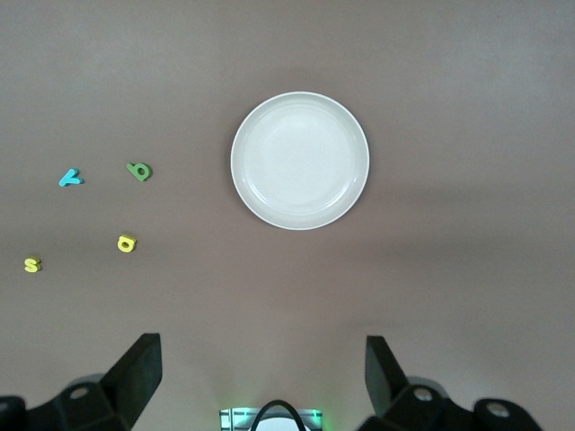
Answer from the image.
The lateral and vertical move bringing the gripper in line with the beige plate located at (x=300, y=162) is 0.03m to the right and 0.10m up.
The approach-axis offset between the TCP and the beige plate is 0.37m.
